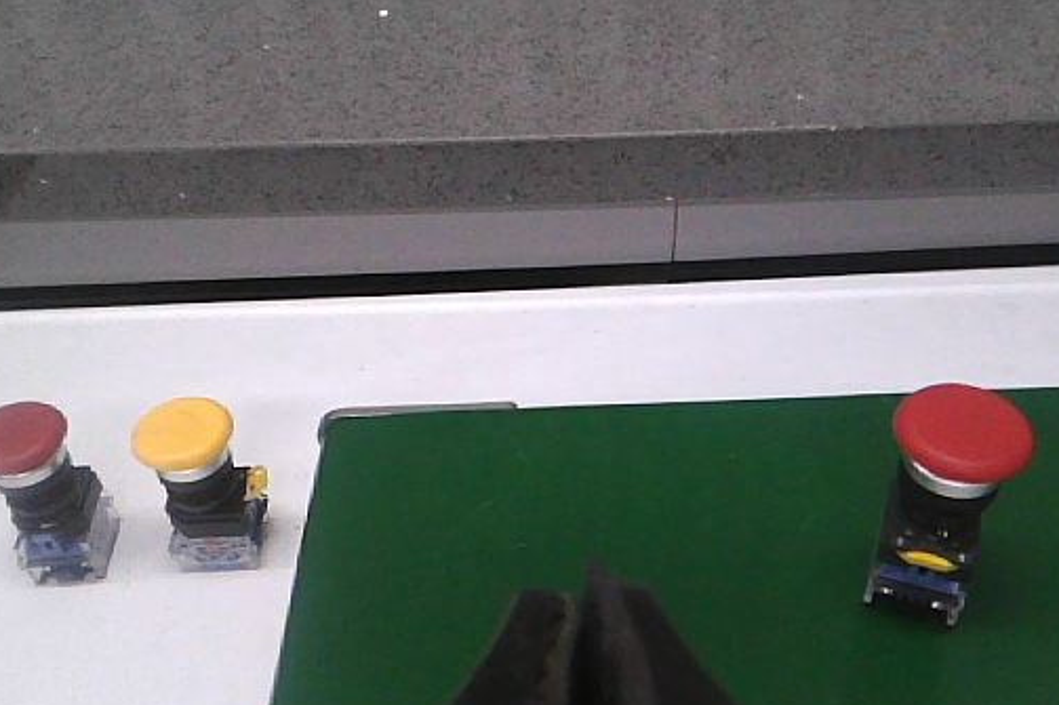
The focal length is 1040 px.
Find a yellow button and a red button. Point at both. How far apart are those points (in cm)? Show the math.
Yellow button: at (182, 434), depth ≈ 40.1 cm
Red button: at (963, 432), depth ≈ 31.1 cm
Gap across the image ≈ 26.7 cm
Depth gap = 40.1 − 31.1 = 9.0 cm
Distance = √(gap across the image² + depth gap²) = √(26.7² + 9.0²) = 28.2 cm
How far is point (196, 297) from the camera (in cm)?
58.9
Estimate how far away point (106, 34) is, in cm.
60.6
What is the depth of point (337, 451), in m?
0.40
